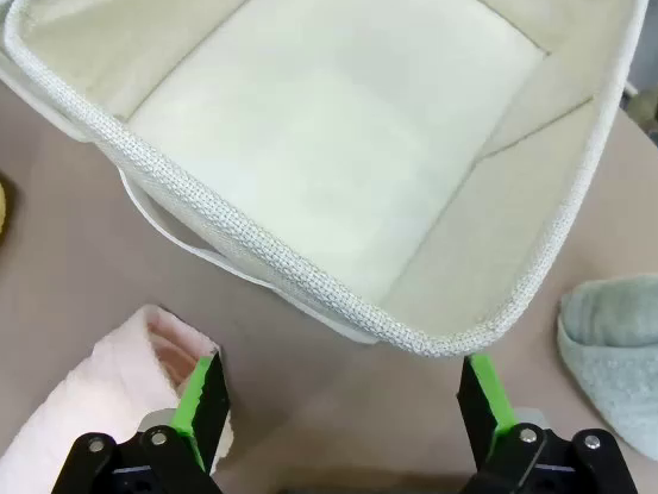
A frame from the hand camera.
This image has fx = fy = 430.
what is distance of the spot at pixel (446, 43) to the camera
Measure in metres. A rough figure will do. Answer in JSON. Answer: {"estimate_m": 0.29}
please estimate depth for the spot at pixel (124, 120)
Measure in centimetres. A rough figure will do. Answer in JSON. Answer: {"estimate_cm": 25}
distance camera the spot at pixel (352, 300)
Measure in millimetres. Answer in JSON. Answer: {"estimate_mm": 115}
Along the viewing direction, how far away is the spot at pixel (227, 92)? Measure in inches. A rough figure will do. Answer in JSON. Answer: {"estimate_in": 10}
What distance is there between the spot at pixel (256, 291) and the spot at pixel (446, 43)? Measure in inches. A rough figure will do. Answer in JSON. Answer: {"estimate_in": 9}
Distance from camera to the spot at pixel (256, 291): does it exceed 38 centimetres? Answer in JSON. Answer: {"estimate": false}
